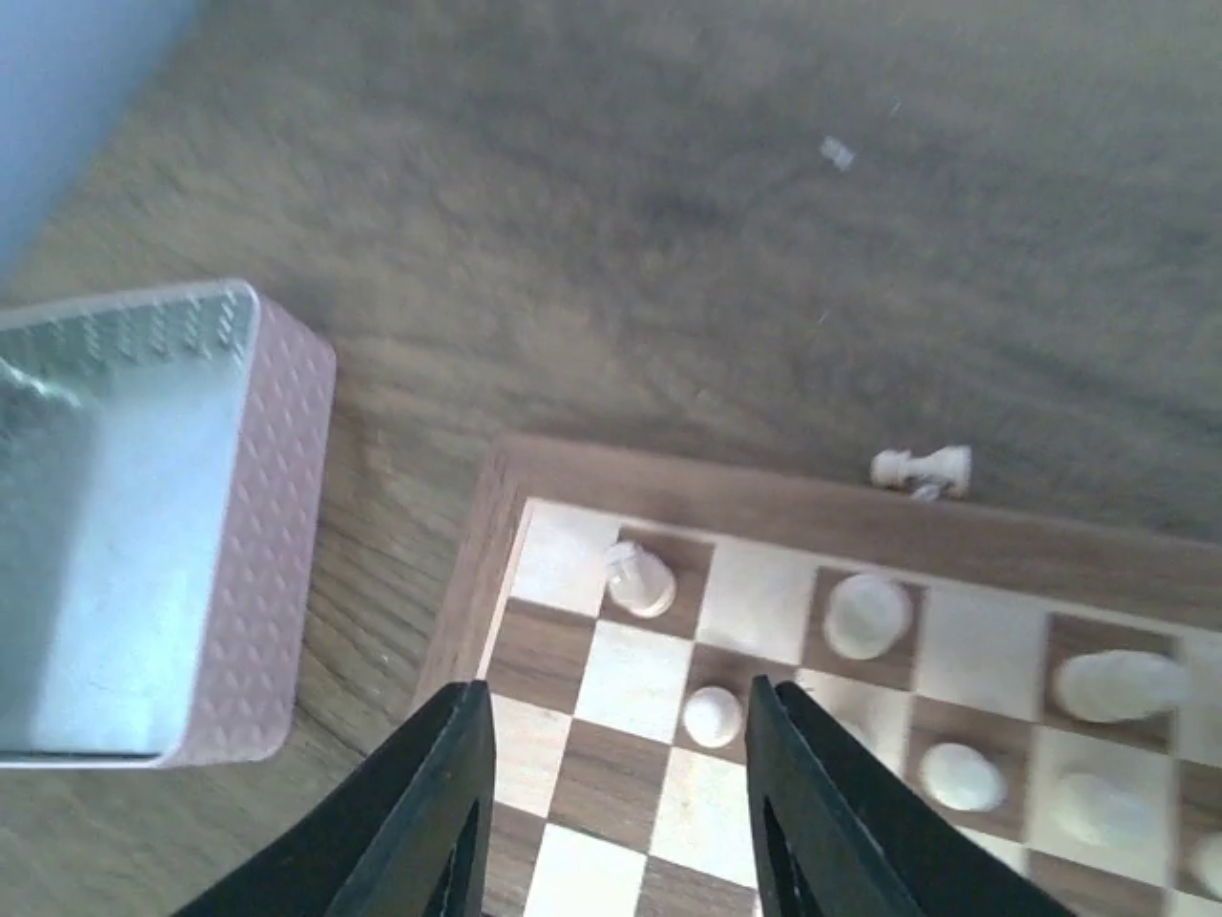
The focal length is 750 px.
Input: open gripper how much for the small cream pawn near (711, 711)?
Output: approximately 0.7 inches
Input: Which is nearer to the camera, would you say: the pale pawn near (867, 619) or the board?
Output: the pale pawn
